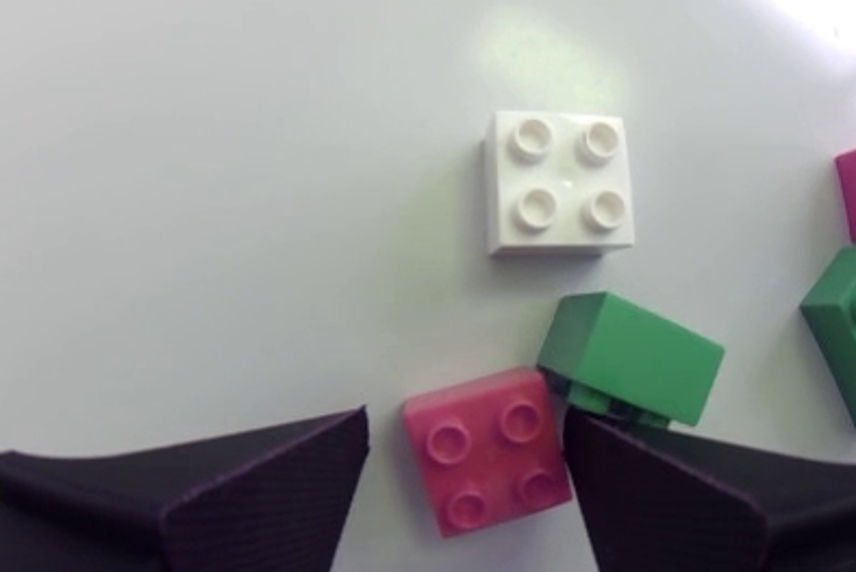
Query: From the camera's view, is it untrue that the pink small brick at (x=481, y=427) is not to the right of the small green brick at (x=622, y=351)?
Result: no
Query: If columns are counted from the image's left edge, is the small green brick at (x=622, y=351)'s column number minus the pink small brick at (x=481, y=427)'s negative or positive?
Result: positive
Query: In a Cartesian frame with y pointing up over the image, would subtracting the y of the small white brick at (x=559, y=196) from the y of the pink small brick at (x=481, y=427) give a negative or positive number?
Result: negative
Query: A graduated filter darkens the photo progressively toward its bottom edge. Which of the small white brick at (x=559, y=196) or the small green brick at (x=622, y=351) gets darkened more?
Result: the small green brick
